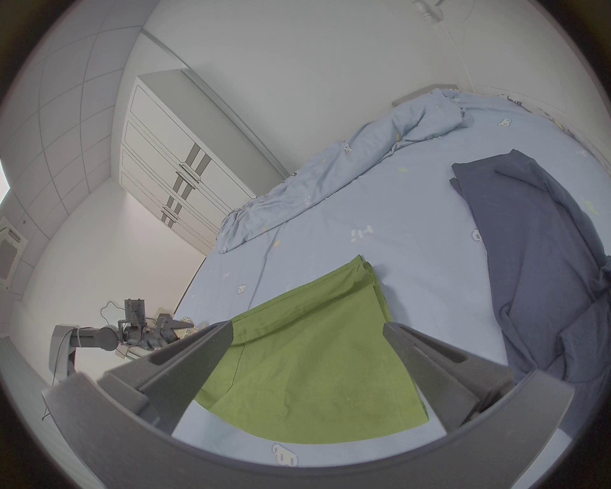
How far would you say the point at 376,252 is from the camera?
280 mm

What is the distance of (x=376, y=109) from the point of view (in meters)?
1.013

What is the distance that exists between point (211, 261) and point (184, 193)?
0.877 metres

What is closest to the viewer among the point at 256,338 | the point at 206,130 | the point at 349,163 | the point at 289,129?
the point at 256,338

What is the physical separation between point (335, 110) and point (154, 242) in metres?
2.969

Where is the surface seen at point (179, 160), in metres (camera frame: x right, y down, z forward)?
(-1.073, -0.713, 1.099)

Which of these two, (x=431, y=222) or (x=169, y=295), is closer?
(x=431, y=222)

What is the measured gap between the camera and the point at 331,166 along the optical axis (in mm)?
555

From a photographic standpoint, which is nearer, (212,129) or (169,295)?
(212,129)

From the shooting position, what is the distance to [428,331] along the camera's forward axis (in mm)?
155

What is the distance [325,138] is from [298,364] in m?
1.563

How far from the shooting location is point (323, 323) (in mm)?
214

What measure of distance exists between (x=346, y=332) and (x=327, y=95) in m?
1.529

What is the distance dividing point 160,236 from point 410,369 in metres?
3.023

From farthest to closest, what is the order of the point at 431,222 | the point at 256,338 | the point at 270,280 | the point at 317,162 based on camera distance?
1. the point at 317,162
2. the point at 270,280
3. the point at 256,338
4. the point at 431,222

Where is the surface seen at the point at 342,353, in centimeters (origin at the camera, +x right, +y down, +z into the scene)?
(4.6, 13.2, 17.7)

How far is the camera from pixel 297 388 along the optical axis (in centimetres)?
17.0

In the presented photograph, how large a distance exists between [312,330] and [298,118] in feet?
5.078

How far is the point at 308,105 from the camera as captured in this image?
43.41 inches

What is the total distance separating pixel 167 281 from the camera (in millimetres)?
2375

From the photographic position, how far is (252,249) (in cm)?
67.5

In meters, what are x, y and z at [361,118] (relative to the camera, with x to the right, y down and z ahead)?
(0.458, -1.023, 1.095)

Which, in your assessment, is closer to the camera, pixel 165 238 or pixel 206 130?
pixel 206 130
